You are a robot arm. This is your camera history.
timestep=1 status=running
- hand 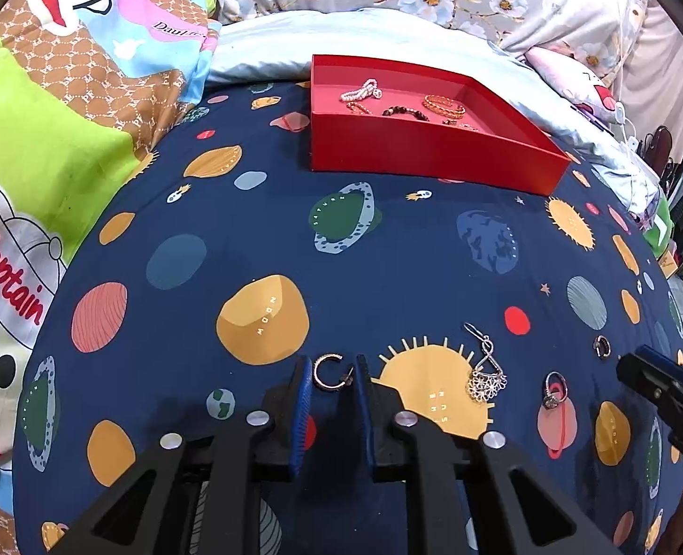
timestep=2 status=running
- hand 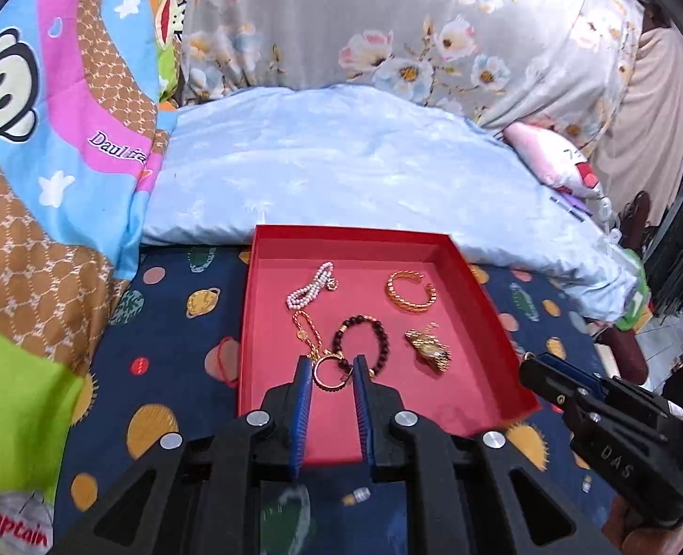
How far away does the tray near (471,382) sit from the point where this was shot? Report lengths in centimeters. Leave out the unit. 25.5
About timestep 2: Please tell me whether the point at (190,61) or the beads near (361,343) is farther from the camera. point at (190,61)
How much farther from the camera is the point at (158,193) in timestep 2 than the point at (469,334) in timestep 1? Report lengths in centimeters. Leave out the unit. 19.2
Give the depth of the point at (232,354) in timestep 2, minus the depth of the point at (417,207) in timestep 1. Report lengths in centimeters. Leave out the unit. 4.7
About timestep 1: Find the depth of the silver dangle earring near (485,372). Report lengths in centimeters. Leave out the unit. 13.0
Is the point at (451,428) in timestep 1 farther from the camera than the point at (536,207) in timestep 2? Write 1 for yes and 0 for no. 0
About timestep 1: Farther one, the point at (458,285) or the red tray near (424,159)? red tray near (424,159)
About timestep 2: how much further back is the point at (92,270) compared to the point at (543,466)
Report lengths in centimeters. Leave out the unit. 3.1
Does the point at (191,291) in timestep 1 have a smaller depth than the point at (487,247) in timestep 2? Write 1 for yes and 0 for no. 1
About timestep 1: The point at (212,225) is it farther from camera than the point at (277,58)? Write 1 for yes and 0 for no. 0
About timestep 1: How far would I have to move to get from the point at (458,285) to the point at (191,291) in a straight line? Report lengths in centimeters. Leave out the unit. 15.0
